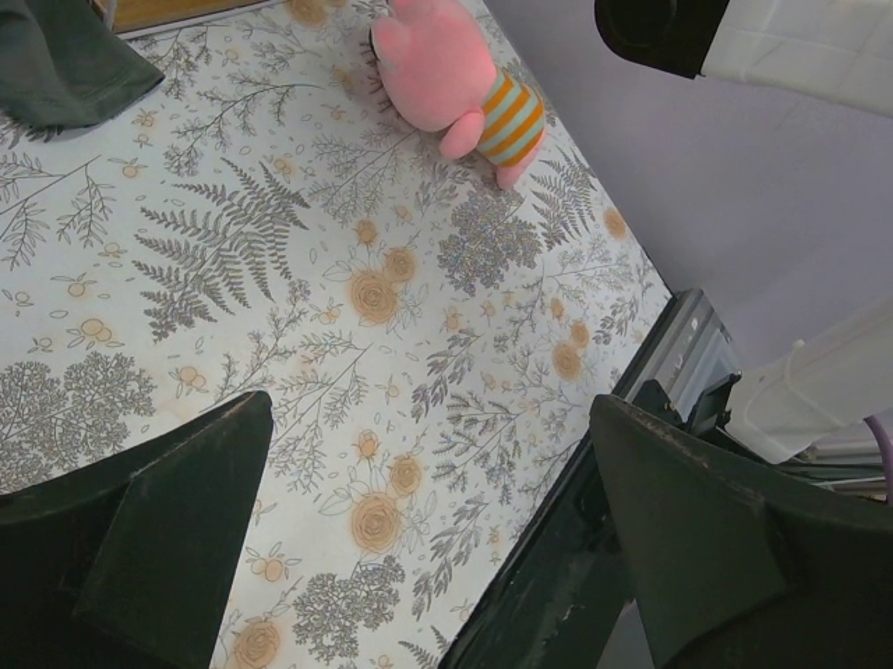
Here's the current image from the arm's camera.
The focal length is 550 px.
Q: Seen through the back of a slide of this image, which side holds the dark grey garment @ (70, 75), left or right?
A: right
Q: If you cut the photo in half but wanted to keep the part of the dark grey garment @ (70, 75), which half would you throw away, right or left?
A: right
